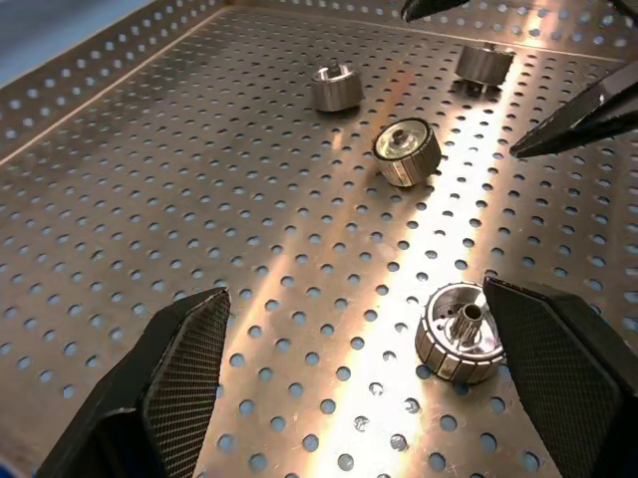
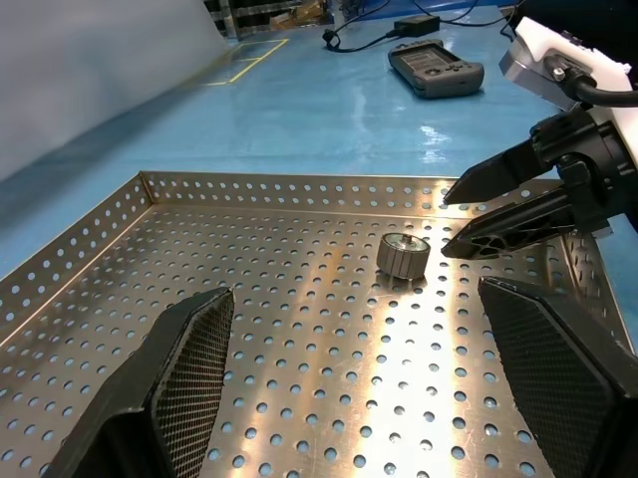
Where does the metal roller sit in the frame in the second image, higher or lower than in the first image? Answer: Lower
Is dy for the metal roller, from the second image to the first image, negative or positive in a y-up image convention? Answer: Positive
